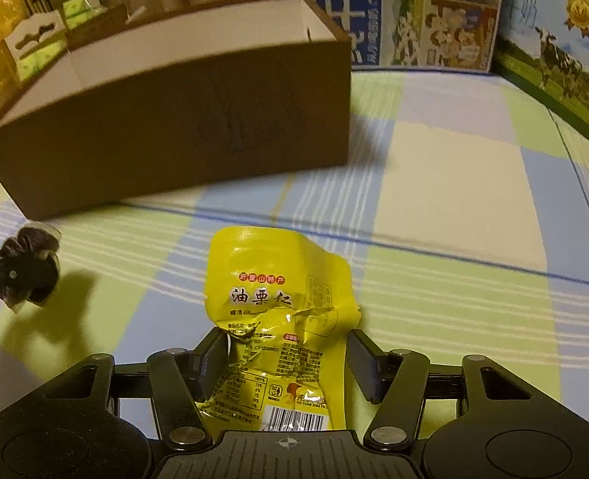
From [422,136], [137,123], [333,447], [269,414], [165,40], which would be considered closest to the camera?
[333,447]

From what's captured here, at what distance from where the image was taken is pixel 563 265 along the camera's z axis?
0.215 m

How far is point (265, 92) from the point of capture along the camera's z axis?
0.236m

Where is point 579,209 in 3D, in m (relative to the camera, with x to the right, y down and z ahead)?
(0.280, -0.033, 0.251)

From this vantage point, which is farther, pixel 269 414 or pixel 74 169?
pixel 74 169

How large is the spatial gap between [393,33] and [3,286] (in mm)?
494

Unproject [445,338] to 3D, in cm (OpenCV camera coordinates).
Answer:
(9.4, 6.1, 19.2)

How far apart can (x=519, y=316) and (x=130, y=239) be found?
1.004ft

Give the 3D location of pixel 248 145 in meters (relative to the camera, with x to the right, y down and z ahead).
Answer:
(-0.037, -0.077, 0.271)

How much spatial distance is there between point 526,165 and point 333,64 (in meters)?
0.229

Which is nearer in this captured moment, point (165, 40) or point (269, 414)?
point (269, 414)

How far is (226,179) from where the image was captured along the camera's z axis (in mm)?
295

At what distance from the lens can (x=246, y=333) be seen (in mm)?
130

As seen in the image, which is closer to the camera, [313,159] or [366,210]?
[366,210]

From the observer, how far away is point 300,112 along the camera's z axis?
0.252m

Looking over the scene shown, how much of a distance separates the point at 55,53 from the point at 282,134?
108.4 centimetres

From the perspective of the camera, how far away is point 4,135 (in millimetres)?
209

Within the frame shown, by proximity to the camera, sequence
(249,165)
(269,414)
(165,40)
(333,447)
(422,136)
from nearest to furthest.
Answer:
1. (333,447)
2. (269,414)
3. (249,165)
4. (422,136)
5. (165,40)

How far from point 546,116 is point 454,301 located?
13.96 inches

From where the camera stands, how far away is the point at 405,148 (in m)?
0.314

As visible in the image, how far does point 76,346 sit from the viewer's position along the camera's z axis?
20.1 centimetres

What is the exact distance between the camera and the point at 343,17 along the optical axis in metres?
0.369

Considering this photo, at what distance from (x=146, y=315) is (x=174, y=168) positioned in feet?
0.421
